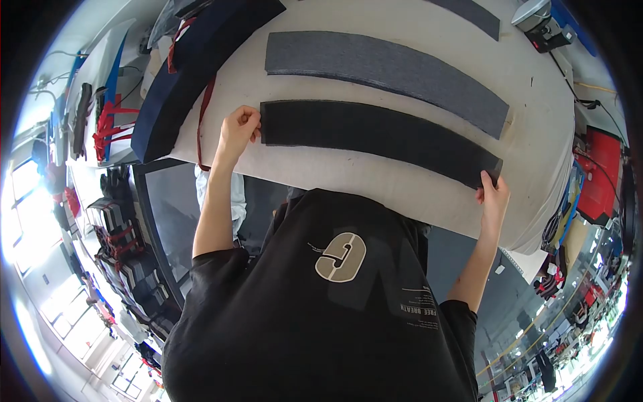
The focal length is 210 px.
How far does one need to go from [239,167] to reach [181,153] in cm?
19.2

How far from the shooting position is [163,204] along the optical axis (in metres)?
1.60

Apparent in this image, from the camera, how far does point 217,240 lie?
1.077 feet

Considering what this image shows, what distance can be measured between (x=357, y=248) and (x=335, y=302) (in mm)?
101

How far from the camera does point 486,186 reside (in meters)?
0.30

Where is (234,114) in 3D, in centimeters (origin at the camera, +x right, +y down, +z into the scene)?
(-16.2, -17.8, 33.1)

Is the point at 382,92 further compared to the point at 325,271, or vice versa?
the point at 382,92

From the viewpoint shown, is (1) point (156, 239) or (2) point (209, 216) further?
(1) point (156, 239)

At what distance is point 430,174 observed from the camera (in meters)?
0.38

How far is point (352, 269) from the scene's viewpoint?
10.14 inches

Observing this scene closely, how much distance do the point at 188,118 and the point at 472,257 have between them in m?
0.71

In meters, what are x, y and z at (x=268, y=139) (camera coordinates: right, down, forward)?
(-0.105, -0.139, 0.381)

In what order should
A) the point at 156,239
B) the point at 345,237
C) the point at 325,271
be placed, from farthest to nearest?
the point at 156,239
the point at 345,237
the point at 325,271

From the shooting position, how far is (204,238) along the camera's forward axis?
1.063ft

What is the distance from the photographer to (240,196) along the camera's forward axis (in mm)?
1267

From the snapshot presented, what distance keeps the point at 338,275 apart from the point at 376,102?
30.8 centimetres

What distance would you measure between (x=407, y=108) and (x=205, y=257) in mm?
455

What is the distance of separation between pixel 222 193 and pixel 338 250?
22.3 centimetres

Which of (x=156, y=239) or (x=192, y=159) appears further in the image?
(x=156, y=239)

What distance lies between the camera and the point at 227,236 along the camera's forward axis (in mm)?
353

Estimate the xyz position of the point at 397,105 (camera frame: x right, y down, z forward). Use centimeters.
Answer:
(14.2, -19.7, 33.2)

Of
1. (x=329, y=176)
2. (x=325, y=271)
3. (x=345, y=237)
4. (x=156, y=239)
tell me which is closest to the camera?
(x=325, y=271)

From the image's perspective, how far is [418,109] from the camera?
12.78 inches
